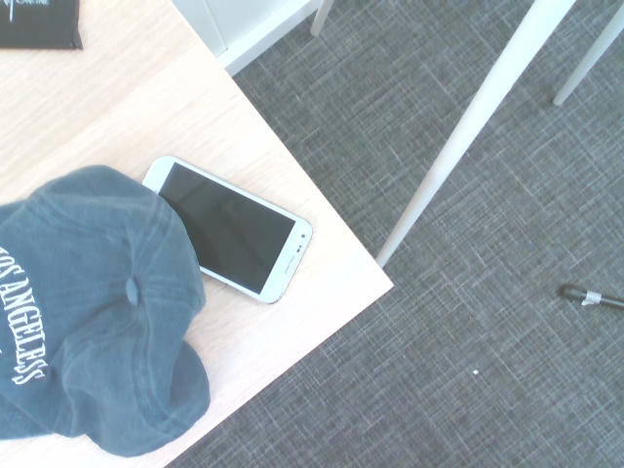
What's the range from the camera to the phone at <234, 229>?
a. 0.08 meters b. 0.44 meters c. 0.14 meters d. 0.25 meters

b

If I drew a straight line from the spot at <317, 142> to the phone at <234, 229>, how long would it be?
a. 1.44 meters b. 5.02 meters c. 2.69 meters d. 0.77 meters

d

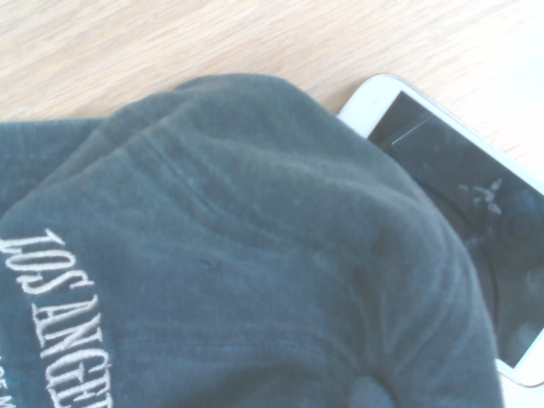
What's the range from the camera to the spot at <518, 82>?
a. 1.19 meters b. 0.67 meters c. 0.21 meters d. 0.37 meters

c

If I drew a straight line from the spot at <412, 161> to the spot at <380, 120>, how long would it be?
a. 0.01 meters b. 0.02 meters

b

